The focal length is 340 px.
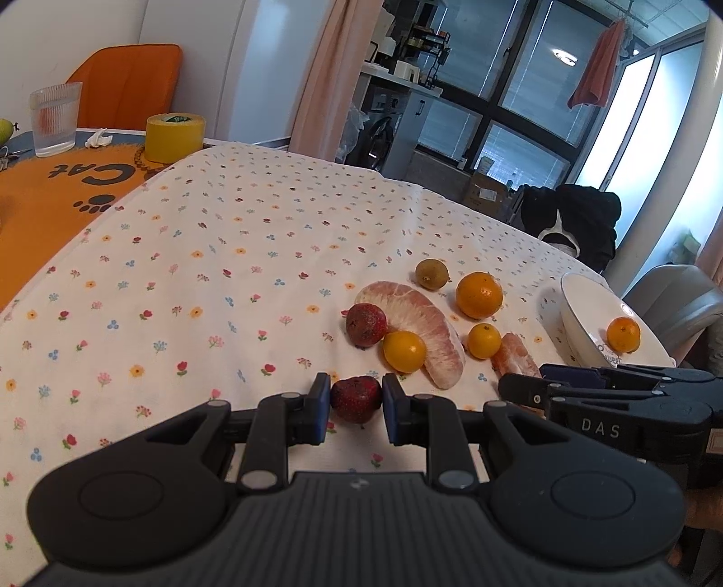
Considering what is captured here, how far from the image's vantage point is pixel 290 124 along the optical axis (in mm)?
1039

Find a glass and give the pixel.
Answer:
(55, 120)

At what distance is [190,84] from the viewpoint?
0.719 meters

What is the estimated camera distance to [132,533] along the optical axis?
0.121 feet

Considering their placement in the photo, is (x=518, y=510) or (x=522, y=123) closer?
(x=518, y=510)

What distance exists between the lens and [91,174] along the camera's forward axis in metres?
0.276

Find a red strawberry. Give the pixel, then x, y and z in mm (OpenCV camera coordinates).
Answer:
(356,401), at (-1, 41, 136)

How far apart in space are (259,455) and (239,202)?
28.1cm

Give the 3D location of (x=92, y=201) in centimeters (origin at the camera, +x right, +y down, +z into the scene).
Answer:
(-26.0, -9.9, 24.0)

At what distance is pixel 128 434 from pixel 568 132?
2.980 metres

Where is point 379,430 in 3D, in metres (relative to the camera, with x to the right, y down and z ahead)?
(0.011, 0.066, 0.166)

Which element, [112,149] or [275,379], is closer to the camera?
[275,379]

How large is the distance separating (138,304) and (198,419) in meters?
0.126

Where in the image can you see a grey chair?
[678, 298]

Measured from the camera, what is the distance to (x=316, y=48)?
34.23 inches

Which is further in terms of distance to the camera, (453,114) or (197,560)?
(453,114)

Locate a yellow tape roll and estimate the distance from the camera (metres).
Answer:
[175, 138], 0.325 metres

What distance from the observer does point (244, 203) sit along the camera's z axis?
301 mm

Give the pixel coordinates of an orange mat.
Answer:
(45,190)

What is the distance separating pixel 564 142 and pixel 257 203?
108.21 inches

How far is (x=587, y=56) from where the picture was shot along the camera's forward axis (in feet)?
5.371

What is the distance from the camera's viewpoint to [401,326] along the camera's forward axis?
0.716 feet
